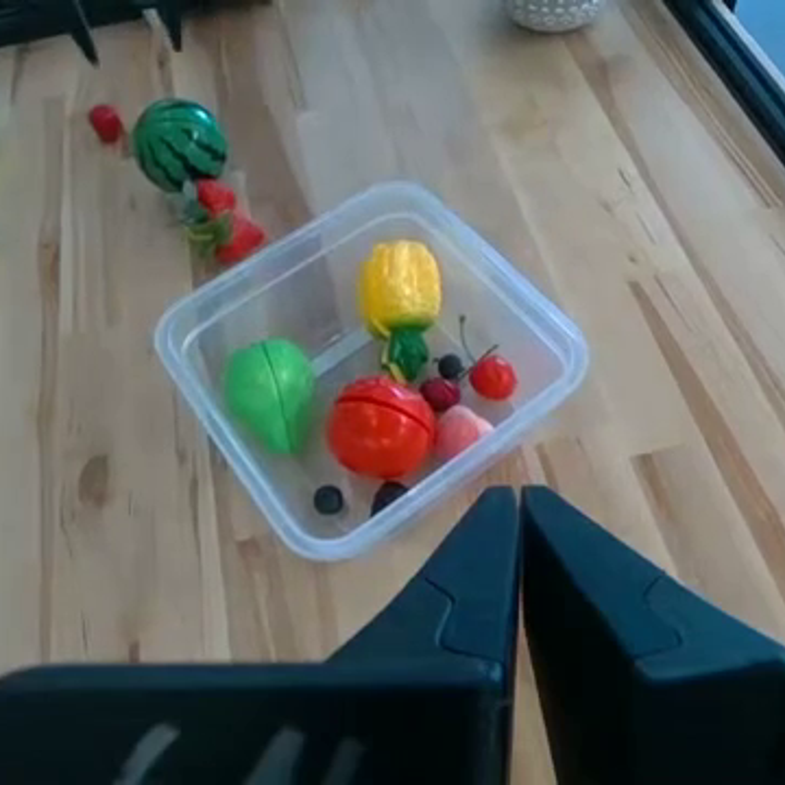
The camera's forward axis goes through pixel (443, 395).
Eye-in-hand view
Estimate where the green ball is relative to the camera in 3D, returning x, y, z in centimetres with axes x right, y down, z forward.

-9.5, -0.1, 37.0

